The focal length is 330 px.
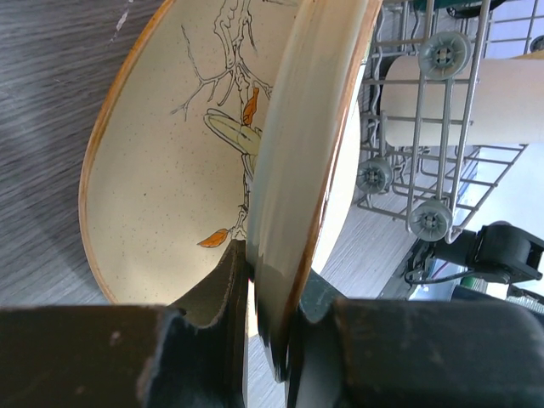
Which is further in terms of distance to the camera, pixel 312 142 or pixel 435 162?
pixel 435 162

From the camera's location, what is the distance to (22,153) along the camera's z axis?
122 mm

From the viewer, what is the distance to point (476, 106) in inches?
10.41

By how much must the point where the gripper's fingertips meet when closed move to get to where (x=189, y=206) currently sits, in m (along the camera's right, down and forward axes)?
(-0.039, -0.018, 0.021)

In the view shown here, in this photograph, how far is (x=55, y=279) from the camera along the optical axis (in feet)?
0.461

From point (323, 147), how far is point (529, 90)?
0.262 metres

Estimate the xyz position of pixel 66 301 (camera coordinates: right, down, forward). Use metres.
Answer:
(-0.091, 0.042, 0.146)

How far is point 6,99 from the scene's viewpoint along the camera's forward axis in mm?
115

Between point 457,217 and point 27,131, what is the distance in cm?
75.6

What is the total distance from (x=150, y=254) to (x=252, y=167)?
0.077 metres

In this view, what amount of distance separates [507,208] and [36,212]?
0.950 m

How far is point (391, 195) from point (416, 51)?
0.529 ft

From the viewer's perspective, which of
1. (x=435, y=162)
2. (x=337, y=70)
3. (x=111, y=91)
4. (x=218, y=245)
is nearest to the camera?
(x=337, y=70)

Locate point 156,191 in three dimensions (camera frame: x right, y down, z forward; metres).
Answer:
(-0.052, -0.006, 0.150)

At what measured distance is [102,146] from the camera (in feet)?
0.376

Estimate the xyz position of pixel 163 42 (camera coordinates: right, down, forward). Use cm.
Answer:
(-4.2, -6.3, 12.7)

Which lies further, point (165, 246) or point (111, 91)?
point (165, 246)

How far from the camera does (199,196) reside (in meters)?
0.174

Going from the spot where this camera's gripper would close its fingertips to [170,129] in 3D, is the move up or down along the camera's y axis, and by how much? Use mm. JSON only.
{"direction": "up", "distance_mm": 52}

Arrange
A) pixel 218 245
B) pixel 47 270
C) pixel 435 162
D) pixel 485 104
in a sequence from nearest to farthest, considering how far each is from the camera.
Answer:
pixel 47 270 → pixel 218 245 → pixel 485 104 → pixel 435 162

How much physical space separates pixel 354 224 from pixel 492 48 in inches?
19.68

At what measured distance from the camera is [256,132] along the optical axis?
196 millimetres

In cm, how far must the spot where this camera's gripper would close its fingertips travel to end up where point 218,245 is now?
5.2

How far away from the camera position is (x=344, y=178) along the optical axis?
10.05 inches

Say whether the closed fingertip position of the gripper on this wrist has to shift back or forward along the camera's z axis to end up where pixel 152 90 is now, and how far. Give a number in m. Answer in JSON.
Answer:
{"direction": "back", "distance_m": 0.018}

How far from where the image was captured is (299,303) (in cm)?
7.9
